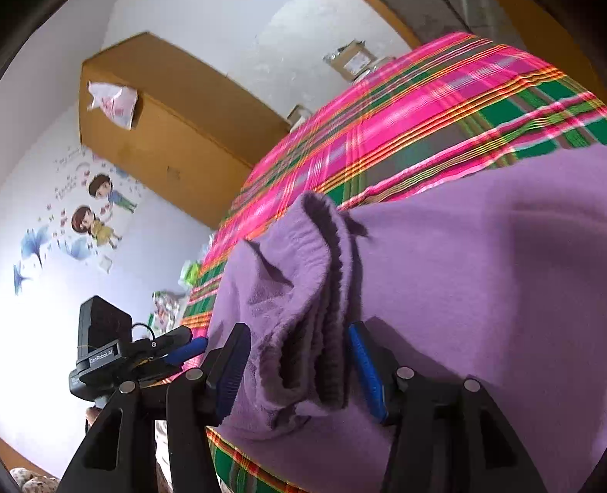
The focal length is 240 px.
### The surface at (399, 205) is how far from the camera (centimetres)? Number only.
13.5

### Assess if the surface at (245, 185) is at a larger distance from the camera than the surface at (192, 354). Yes or no?
Yes

### Find the distance between the surface at (494, 276) and the camera. In centimetres, please. Number only.
7.9

### Depth of the surface at (421, 137) from the viewer (centimetres)? Number only.
19.2

### Which is farther away in this picture, the surface at (247, 110) or the surface at (417, 322)?
surface at (247, 110)

